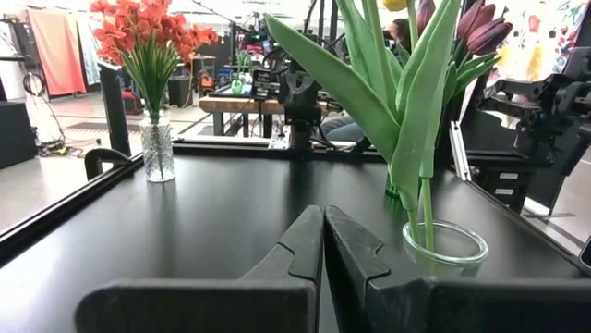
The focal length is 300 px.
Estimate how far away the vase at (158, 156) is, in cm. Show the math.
Real size: about 12.7 cm
Endpoints: (154, 116), (161, 182)
Apparent size = sqrt((161 - 154)^2 + (182 - 116)^2) = 66 px
Distance = focal length * real size / apparent size = 300 * 12.7 / 66 = 57.7 cm
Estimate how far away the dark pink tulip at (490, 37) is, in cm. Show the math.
Real size: about 3.1 cm
Endpoints: (484, 25), (495, 48)
Apparent size = sqrt((495 - 484)^2 + (48 - 25)^2) = 25 px
Distance = focal length * real size / apparent size = 300 * 3.1 / 25 = 37.2 cm
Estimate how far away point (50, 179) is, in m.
2.61
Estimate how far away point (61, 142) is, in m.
3.36
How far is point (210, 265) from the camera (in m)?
0.36
